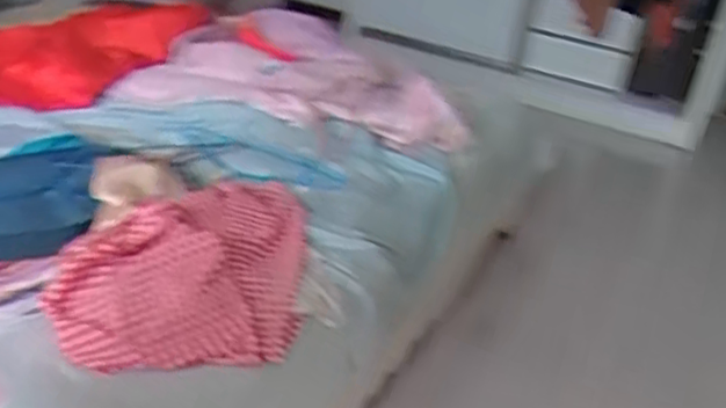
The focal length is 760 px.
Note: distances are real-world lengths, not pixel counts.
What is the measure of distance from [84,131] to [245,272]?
62.9cm

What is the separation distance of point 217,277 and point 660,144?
5.664 feet

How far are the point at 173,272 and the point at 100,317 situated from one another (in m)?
0.120

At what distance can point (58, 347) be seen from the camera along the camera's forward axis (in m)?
1.019

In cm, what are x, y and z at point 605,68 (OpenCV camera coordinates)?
(72.4, -40.3, 226.1)

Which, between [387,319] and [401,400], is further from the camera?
[401,400]

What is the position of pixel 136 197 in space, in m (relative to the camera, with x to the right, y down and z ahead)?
(-0.373, -0.010, 1.248)

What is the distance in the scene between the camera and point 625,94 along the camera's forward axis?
2272 millimetres

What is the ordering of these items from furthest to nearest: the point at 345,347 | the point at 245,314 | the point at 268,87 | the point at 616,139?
the point at 616,139
the point at 268,87
the point at 345,347
the point at 245,314

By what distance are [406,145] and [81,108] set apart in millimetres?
710

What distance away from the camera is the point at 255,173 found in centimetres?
151.9

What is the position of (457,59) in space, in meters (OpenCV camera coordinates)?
(0.322, -0.493, 2.588)

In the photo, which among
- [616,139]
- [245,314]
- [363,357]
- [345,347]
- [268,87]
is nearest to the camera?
[245,314]

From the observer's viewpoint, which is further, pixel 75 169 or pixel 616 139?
pixel 616 139

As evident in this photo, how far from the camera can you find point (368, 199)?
1.331 meters

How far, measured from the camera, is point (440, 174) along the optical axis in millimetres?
1472

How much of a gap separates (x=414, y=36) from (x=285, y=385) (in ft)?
5.927

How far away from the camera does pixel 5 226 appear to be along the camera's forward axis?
1220 mm

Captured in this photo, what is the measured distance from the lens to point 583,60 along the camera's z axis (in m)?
2.242

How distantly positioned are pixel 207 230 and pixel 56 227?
26.2 centimetres

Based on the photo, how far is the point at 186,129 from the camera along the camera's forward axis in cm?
161.3

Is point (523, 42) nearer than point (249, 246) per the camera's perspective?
No

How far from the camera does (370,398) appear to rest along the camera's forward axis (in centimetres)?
169.8
